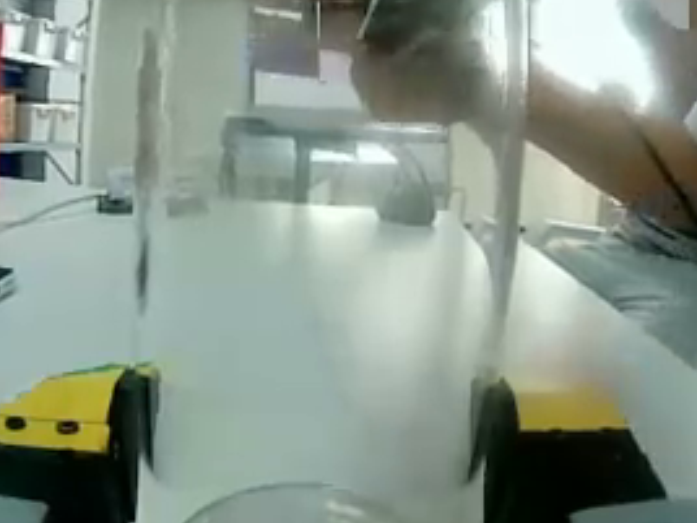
is point [589, 433] closer than 0.039 m to the camera
(yes/no)
Answer:
no
is point [438, 266] closer than 0.22 m to the camera
(yes/no)
Answer:
yes
is point [495, 58] closer than 0.12 m to the camera
(yes/no)
Answer:
yes
is point [89, 225] closer than 0.93 m to the camera
(yes/no)
Answer:
yes
is point [420, 3] closer than 0.1 m to the camera
(yes/no)
Answer:
yes
is point [32, 126] closer than 2 m to the camera
(yes/no)
Answer:
no
Taking depth into account, what's the distance between point [19, 126] and point [495, 58]?
Answer:
3.298 m
